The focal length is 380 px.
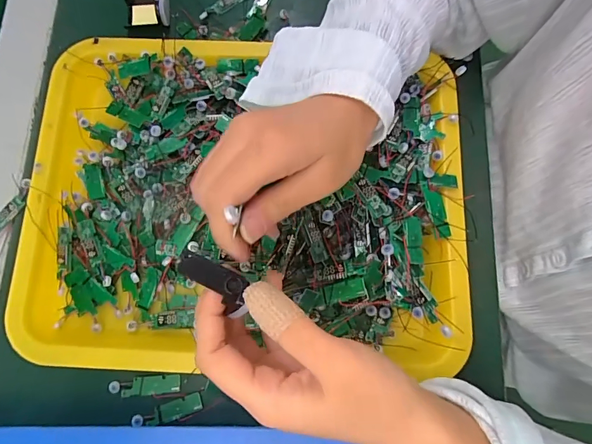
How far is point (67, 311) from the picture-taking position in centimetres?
29.2

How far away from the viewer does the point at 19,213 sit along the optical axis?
0.306m

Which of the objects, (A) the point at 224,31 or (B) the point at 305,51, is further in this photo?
(A) the point at 224,31

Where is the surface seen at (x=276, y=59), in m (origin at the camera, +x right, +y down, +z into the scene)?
(-0.014, -0.114, 0.268)

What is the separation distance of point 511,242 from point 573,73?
0.423 ft

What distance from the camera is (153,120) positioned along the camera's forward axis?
0.306 m

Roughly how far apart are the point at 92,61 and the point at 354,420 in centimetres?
33.1

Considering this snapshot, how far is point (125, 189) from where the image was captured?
298 millimetres

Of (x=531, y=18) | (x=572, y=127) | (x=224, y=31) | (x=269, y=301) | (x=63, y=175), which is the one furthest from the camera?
(x=224, y=31)

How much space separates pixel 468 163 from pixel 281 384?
0.806 ft

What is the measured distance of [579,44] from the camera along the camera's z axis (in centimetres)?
22.6

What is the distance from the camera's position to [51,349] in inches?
10.20

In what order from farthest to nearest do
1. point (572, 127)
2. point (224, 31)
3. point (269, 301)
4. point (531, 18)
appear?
point (224, 31) → point (531, 18) → point (572, 127) → point (269, 301)

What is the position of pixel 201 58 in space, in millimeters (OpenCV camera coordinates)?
(-80, -137, 315)

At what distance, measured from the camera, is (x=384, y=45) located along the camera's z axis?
24.0 cm

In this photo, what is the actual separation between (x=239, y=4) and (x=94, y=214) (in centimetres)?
23.8

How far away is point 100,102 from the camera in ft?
1.050

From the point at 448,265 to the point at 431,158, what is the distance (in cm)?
8.5

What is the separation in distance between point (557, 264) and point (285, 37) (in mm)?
239

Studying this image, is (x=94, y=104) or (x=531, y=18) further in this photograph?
(x=94, y=104)

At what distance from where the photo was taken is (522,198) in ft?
0.936

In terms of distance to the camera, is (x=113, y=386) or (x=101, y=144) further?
(x=101, y=144)

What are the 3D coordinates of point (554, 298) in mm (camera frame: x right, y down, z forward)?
(176, 53, 275)
